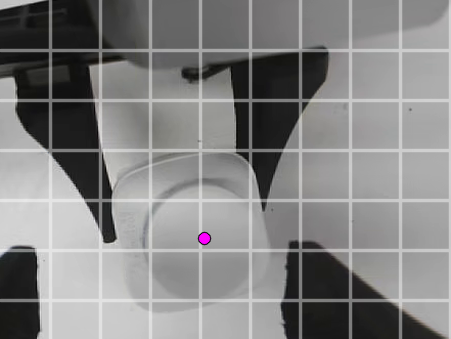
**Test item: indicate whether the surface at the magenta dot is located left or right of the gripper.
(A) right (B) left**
A

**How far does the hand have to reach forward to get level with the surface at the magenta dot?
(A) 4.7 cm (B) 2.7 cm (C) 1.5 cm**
A

